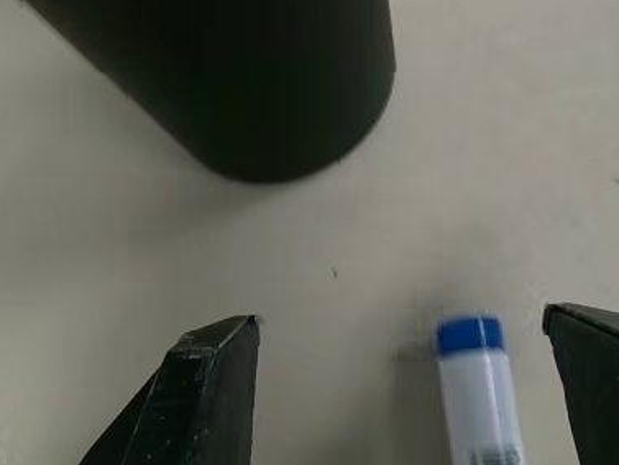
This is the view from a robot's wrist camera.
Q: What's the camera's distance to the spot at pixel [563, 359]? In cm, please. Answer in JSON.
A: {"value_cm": 10.3}
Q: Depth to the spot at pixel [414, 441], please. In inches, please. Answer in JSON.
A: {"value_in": 5.0}
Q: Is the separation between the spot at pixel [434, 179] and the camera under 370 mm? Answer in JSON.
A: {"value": true}
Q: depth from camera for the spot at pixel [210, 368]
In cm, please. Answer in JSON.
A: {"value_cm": 7.7}
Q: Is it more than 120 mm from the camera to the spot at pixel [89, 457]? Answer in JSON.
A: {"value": false}
